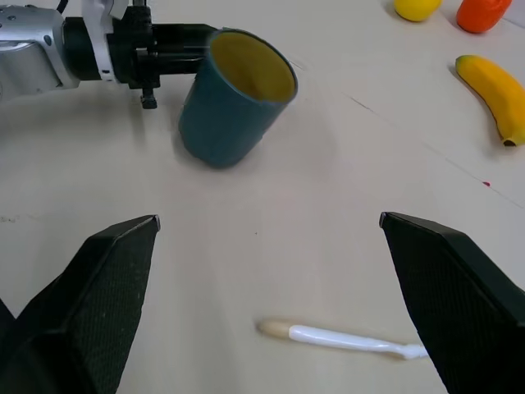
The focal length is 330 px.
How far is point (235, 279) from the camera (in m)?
0.262
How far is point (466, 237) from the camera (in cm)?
7.3
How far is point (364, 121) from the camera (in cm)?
38.7
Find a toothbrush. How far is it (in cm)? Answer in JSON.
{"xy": [345, 338], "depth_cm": 25.7}
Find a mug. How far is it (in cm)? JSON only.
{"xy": [233, 98], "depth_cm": 23.4}
